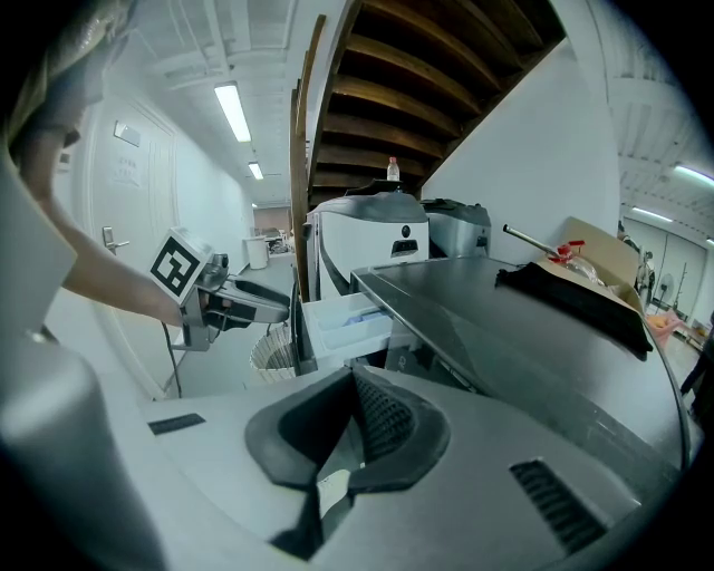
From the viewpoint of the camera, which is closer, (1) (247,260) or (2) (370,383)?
(2) (370,383)

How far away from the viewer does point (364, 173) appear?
150.7 cm

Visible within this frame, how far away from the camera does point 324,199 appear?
1.622 metres

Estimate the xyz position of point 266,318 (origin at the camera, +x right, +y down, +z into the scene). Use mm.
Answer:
(-121, 47, 208)

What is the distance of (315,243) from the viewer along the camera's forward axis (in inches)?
34.41

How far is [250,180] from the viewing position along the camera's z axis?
3534 mm

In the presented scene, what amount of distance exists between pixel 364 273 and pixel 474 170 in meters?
1.563

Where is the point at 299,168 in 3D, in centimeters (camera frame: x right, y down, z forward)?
(-51.6, -103.8, 131.6)

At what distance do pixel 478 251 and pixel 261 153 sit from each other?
3973 mm

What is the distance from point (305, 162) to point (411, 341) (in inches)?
67.06

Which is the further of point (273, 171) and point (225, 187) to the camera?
point (273, 171)

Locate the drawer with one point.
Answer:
(347, 318)

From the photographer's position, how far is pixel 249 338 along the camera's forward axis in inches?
59.21

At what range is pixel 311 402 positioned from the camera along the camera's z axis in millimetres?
70

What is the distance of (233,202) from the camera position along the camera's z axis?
119.55 inches

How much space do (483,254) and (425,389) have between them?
4.339 feet

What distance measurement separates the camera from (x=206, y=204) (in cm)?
205.5

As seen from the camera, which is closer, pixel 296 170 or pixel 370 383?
pixel 370 383
